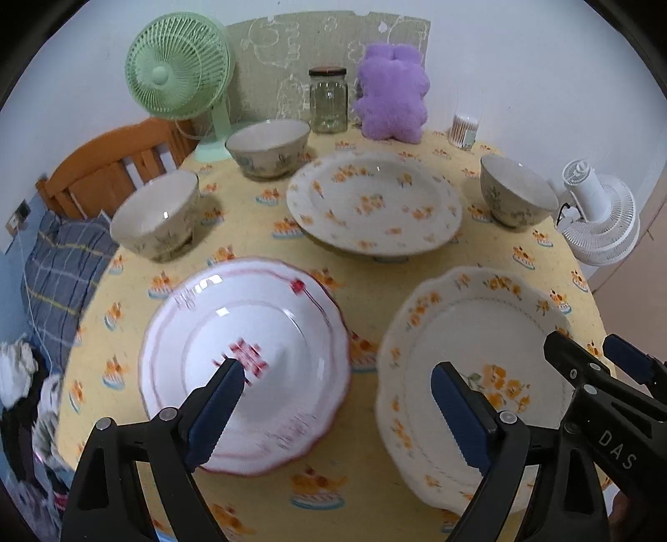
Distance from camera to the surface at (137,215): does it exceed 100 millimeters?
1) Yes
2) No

1

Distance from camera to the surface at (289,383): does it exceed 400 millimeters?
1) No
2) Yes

1

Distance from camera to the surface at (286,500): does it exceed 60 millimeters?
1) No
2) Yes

2

